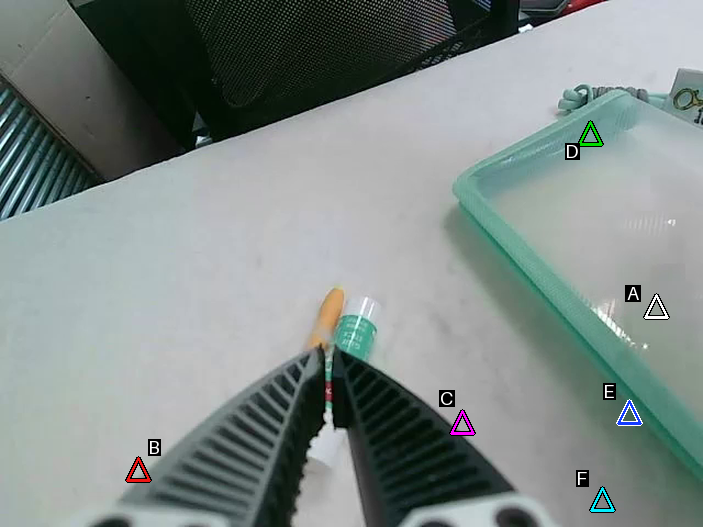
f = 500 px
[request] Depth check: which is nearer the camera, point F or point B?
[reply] point F
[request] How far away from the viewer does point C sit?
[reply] 20.7 centimeters
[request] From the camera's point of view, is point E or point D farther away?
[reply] point D
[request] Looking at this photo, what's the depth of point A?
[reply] 21.9 centimeters
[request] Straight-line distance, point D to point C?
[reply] 18.9 centimeters
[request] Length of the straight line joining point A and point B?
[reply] 24.2 centimeters
